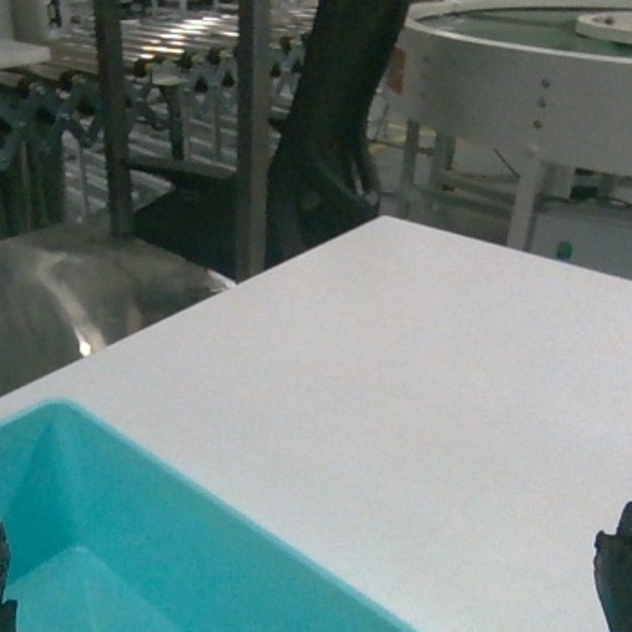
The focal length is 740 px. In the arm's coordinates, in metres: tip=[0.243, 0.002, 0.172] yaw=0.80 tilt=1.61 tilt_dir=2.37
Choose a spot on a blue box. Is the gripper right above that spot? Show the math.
Blue box: at (196, 618)
Spot straight below the gripper: below the image
Offset right in the image ≈ -0.033 m
Offset up in the image ≈ 0.186 m
Image right, in the arm's axes = (cos(yaw), sin(yaw)) = (cos(0.80), sin(0.80)) = (0.697, 0.717)
Image up, in the arm's axes = (-sin(yaw), cos(yaw)) = (-0.717, 0.697)
Move = offset right × image right + offset up × image up = -0.033 × (0.697, 0.717) + 0.186 × (-0.717, 0.697) = (-0.156, 0.106) m
Target = tip + move = (0.243, 0.002) + (-0.156, 0.106) = (0.087, 0.108) m
Length of the move = √((-0.156)² + 0.106²) = 0.189 m
Lined up (within 0.02 m)? 0.189 ≥ 0.02, so no
